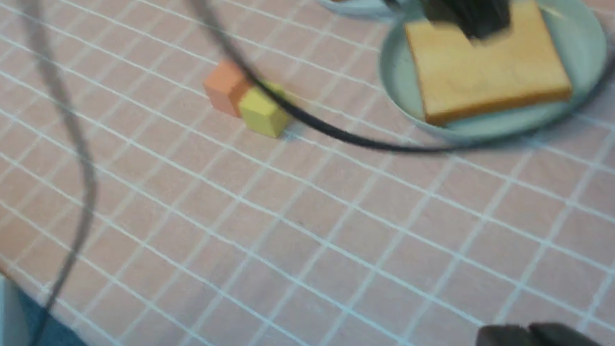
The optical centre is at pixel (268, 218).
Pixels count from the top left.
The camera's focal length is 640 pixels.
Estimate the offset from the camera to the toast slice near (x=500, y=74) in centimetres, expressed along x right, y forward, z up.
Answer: (19.5, 54.0, 12.2)
